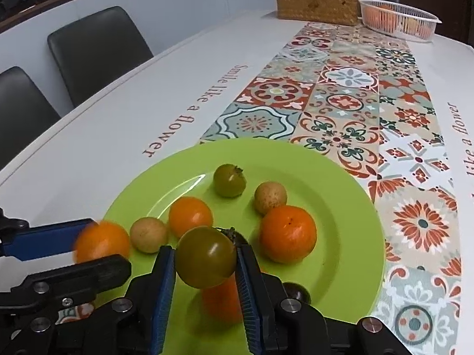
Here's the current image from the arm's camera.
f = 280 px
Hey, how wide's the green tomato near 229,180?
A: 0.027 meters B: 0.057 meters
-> A: 0.027 meters
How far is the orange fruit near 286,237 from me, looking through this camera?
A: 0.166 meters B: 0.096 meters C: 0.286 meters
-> A: 0.166 meters
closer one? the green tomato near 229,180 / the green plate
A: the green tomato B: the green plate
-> B: the green plate
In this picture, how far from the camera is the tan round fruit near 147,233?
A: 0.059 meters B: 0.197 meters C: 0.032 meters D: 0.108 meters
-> B: 0.197 meters
